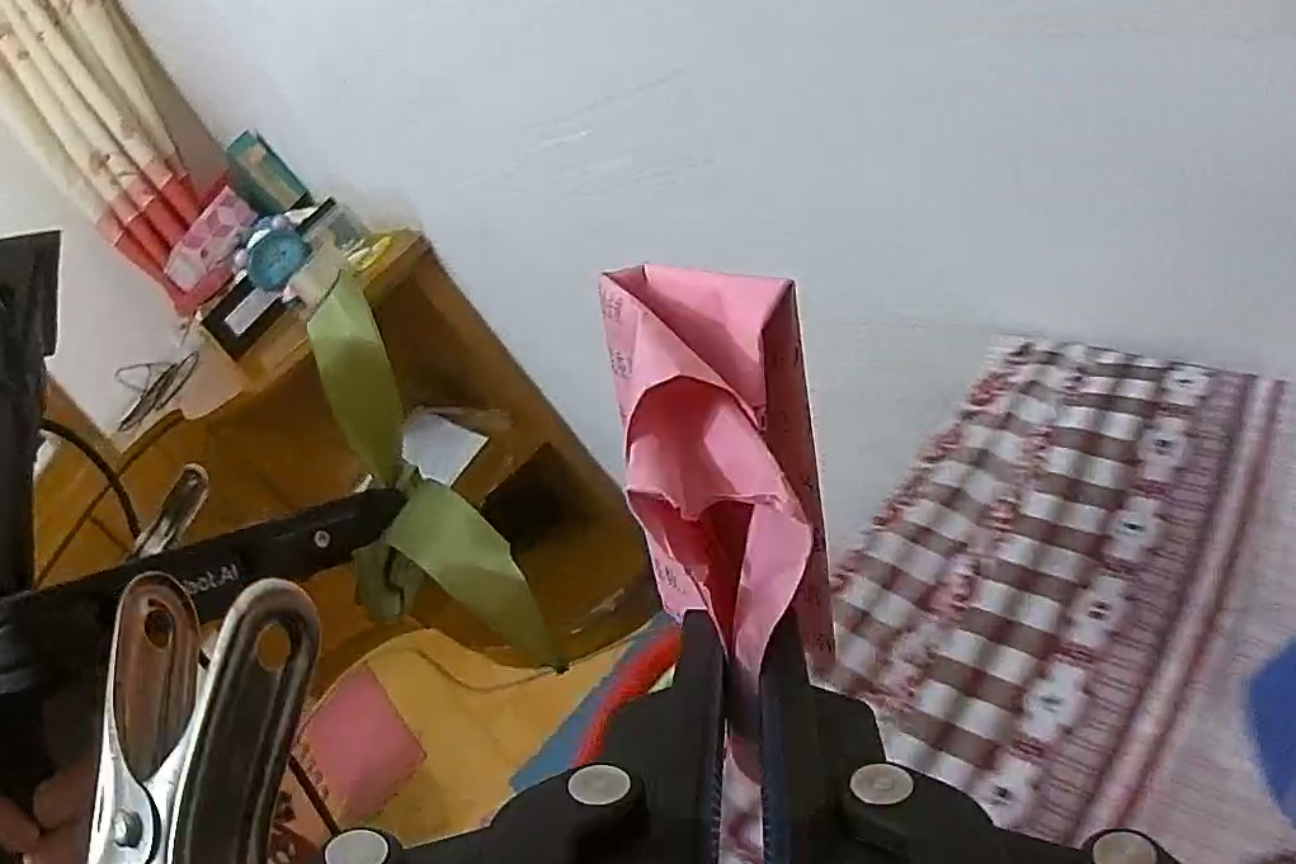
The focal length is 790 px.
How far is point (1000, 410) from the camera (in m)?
0.350
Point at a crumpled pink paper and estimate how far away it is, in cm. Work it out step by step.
Location: (719, 442)
Opposite edges: (694, 269), (744, 670)
Apparent size = sqrt((744 - 694)**2 + (670 - 269)**2) = 404 px
True size ~ 5.9 cm
Distance from the camera = focal length * true size / apparent size = 790 * 5.9 / 404 = 11.5 cm
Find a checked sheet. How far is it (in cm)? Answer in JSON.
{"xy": [1101, 591], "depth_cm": 26.6}
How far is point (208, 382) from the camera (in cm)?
114.2
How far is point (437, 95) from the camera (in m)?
0.609
